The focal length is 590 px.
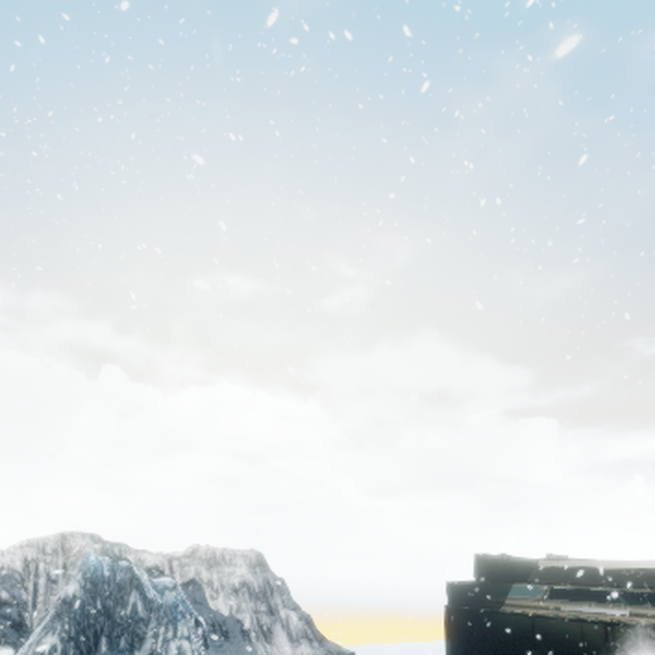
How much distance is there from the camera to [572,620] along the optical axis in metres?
18.7

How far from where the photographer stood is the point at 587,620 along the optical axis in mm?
18392

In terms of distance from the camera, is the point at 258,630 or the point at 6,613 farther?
the point at 258,630

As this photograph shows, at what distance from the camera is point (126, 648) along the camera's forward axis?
16530 millimetres

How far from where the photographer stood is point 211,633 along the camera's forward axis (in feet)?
63.3

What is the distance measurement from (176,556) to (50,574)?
198 inches

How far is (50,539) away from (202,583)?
6383 millimetres

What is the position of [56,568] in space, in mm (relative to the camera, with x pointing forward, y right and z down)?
(20472, -10346, 9392)

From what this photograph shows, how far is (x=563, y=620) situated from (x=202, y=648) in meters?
11.6

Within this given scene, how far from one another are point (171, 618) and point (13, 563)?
6.91 m

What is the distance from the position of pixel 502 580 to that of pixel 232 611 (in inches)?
417

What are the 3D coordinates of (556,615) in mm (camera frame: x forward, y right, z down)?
(19235, 7299, 9634)

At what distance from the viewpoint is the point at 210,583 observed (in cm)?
2186

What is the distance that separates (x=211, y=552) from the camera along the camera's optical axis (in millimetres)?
23076

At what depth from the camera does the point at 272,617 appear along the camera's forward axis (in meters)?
21.2

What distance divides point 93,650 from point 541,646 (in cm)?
1424

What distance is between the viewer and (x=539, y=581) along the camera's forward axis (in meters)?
22.0

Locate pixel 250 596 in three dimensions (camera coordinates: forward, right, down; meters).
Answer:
(21.38, -3.02, 10.57)

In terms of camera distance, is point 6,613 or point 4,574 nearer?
point 6,613

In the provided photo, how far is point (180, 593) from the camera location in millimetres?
20181
